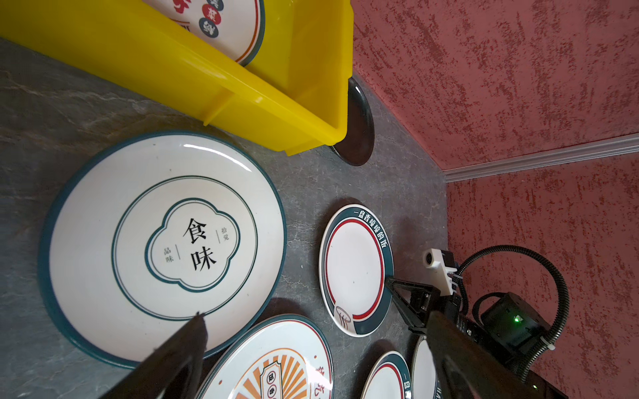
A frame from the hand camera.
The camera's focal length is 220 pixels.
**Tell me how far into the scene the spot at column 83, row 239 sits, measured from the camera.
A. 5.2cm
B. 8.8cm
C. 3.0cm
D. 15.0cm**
D. 15.0cm

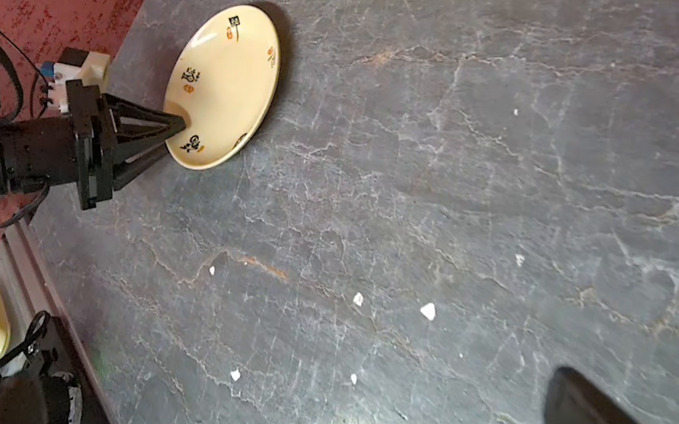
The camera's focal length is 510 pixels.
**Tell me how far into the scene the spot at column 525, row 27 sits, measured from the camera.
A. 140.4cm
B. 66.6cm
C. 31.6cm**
C. 31.6cm

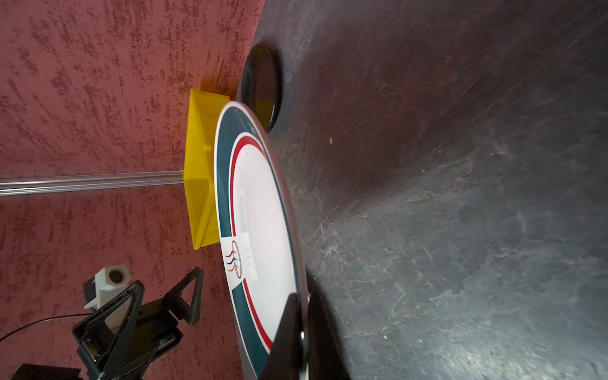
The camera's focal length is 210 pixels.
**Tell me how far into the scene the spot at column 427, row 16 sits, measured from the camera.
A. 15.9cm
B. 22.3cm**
A. 15.9cm

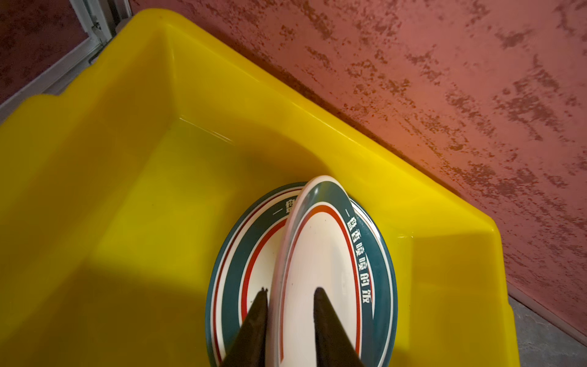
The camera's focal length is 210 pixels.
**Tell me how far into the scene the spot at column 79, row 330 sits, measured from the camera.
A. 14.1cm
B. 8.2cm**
A. 14.1cm

